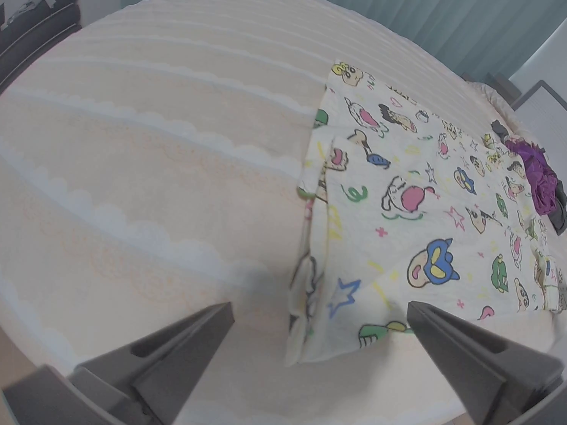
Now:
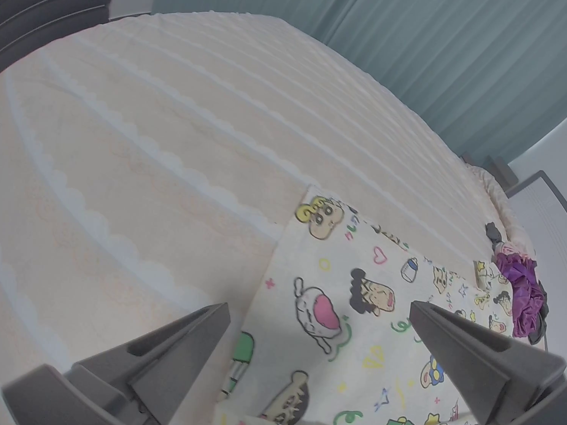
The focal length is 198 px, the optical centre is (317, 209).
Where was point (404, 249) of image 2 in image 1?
[414, 104]
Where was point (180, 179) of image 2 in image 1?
[252, 57]
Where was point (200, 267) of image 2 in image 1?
[284, 88]
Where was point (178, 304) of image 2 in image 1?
[276, 100]
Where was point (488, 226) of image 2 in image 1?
[493, 124]
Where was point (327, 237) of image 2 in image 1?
[356, 84]
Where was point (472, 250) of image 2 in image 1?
[478, 130]
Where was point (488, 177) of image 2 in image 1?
[490, 90]
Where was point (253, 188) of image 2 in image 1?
[300, 62]
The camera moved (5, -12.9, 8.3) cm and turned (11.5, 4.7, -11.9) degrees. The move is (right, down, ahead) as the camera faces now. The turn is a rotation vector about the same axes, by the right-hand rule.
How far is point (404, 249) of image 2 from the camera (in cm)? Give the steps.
In image 1: (414, 104)
Lens distortion: too large to triangulate
Estimated depth ≈ 23.5 cm
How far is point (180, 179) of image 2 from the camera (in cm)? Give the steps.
In image 1: (252, 57)
Lens distortion: too large to triangulate
Estimated depth ≈ 13.7 cm
